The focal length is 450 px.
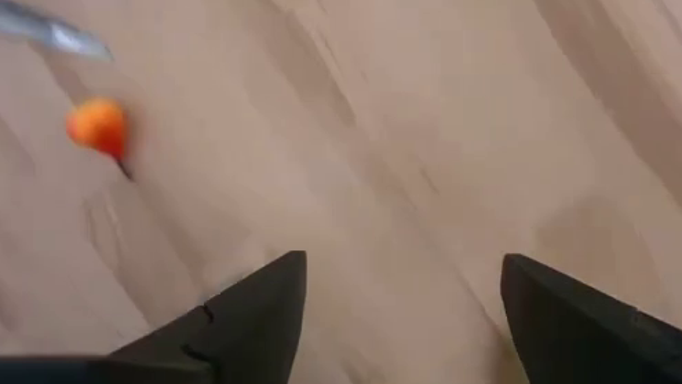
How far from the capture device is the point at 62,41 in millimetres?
282

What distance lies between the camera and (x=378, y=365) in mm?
268

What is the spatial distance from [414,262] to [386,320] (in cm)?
3.9

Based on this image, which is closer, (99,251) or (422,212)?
(422,212)

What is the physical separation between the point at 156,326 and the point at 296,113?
6.54 inches

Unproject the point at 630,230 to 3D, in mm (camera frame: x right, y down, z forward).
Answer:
(157, 21, 229)

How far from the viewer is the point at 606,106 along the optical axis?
0.224 meters

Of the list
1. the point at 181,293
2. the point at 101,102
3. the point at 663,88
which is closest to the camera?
the point at 663,88

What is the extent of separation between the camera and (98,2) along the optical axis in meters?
0.274

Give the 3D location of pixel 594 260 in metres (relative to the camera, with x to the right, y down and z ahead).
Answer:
(0.140, 0.038, 0.235)

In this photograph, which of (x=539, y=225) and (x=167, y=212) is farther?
(x=167, y=212)

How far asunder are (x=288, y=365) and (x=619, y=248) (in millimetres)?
214

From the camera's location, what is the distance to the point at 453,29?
23.5 centimetres

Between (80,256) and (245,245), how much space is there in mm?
114

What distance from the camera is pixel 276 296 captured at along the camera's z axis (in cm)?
8.1

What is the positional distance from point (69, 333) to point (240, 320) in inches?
11.83

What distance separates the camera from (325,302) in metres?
0.270

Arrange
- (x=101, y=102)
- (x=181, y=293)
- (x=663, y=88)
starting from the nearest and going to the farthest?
(x=663, y=88)
(x=101, y=102)
(x=181, y=293)

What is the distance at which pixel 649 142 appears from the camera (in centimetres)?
22.2

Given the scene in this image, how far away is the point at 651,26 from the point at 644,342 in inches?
8.67

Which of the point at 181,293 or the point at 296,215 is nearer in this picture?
the point at 296,215

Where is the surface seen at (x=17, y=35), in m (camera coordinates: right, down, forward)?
(-0.199, -0.097, 0.288)

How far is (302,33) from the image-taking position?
0.826 ft
